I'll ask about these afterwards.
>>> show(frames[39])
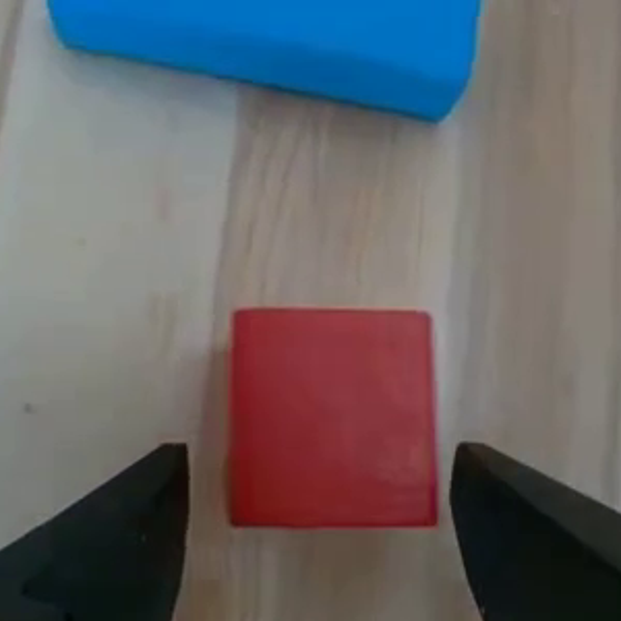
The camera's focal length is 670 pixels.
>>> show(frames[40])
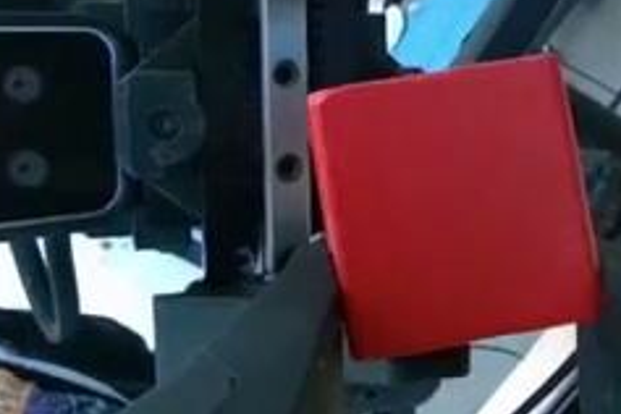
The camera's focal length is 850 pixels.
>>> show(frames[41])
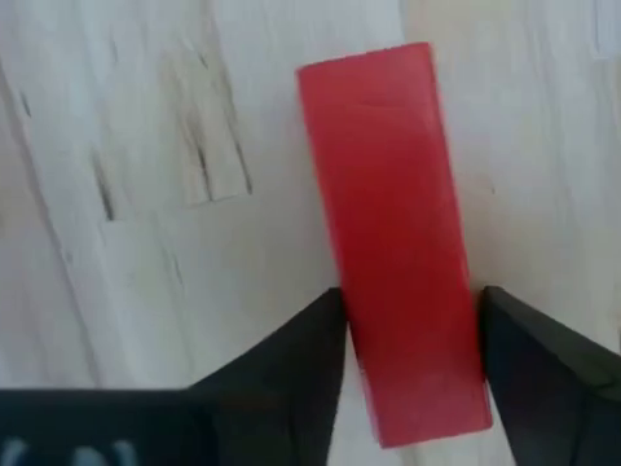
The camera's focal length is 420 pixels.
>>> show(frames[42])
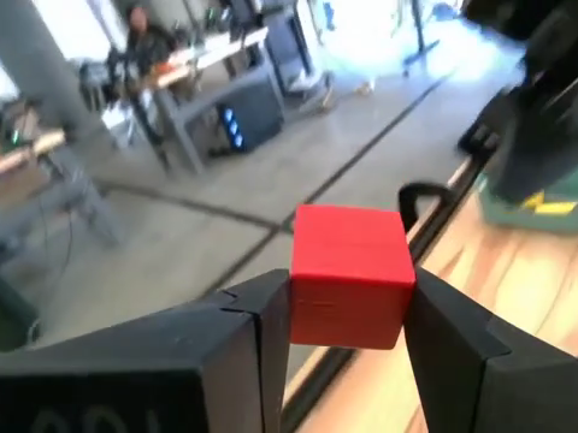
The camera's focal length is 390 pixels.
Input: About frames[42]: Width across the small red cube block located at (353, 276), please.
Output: 3.1 cm
